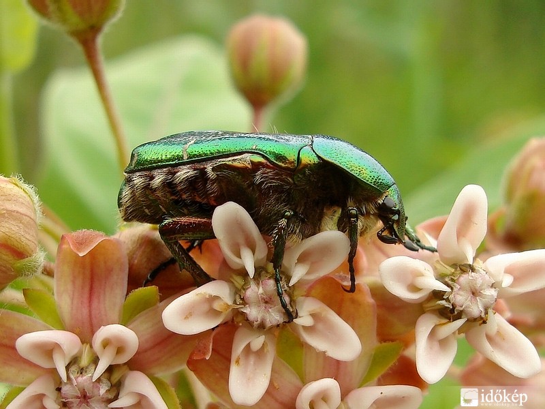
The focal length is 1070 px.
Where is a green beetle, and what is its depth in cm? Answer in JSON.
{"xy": [262, 188], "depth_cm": 5.7}
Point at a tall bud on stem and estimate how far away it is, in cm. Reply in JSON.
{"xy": [266, 60], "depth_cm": 8.8}
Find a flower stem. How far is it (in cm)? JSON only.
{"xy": [104, 91], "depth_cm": 7.3}
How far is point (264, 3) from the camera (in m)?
0.132
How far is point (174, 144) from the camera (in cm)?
5.8
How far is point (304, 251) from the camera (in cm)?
5.8
